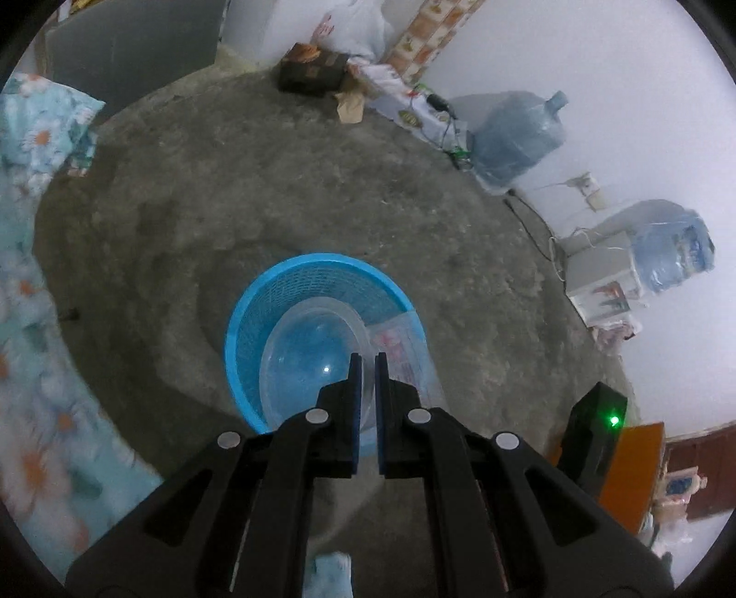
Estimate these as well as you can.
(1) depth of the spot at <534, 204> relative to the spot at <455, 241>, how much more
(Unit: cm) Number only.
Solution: 32.7
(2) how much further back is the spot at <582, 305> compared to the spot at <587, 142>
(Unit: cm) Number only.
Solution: 27.0
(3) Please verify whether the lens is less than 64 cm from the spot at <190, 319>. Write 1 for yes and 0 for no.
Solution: 1
